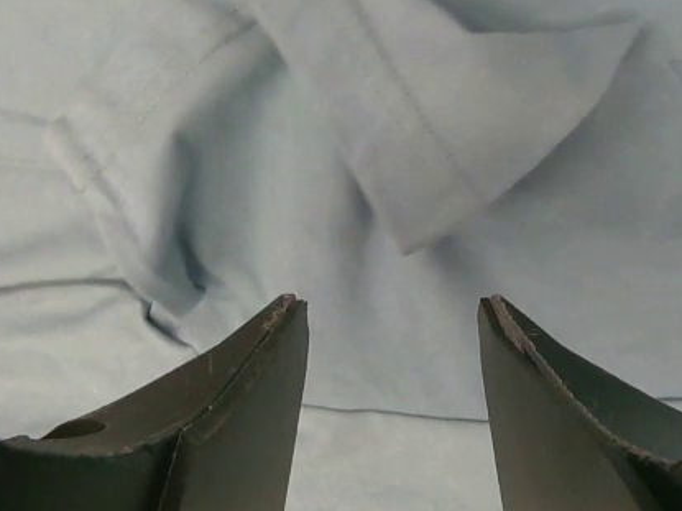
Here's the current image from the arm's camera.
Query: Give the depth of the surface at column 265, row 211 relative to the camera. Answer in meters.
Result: 0.23 meters
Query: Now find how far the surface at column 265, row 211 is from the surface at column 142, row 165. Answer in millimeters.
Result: 44 millimeters
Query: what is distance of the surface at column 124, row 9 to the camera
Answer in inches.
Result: 8 inches
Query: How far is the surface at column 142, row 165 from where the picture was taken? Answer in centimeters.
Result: 22 centimeters
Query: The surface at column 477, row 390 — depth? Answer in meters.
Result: 0.23 meters
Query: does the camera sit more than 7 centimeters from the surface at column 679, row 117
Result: yep
